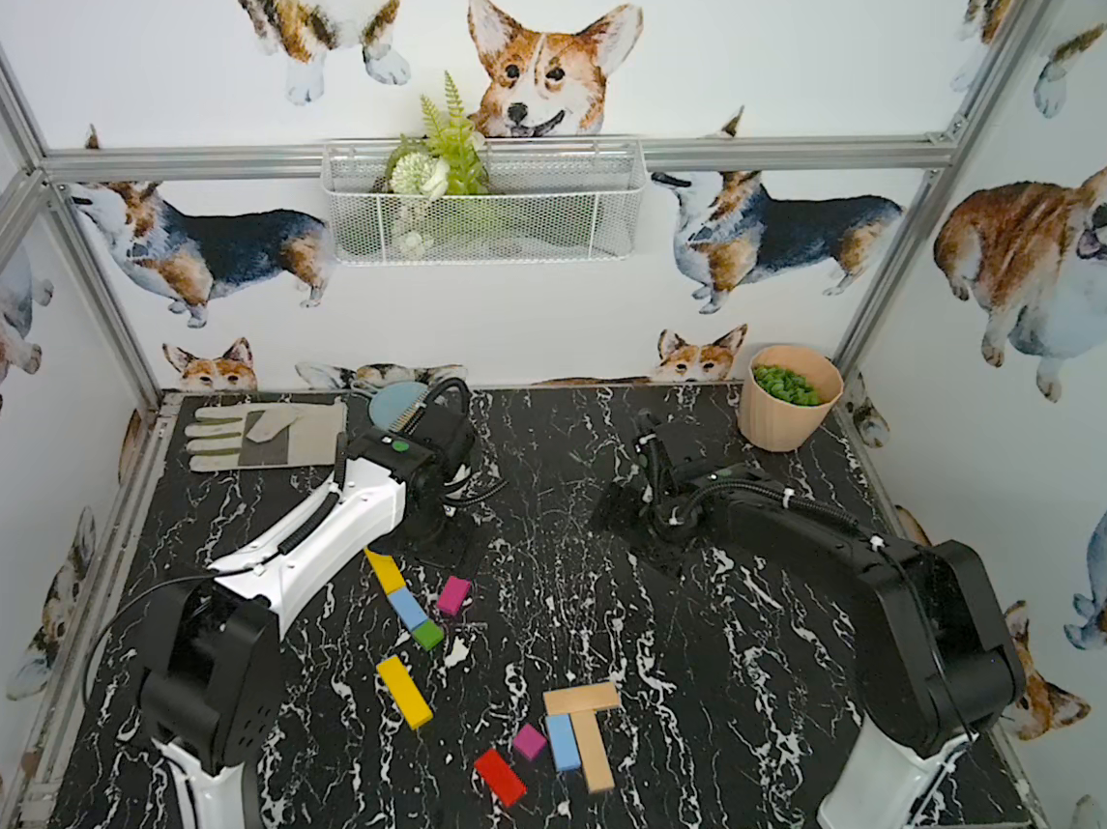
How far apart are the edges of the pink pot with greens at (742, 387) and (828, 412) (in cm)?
12.5
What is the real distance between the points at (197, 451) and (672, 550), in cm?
74.5
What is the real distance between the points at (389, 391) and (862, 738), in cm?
87.1
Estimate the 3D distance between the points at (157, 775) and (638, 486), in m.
0.756
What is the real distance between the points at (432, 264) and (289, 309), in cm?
31.7
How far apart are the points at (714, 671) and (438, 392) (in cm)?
51.5
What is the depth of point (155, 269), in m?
1.090
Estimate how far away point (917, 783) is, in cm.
56.1
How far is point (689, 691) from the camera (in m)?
0.903
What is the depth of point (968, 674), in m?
0.504
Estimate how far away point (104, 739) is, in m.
0.872
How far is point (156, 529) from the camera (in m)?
1.074
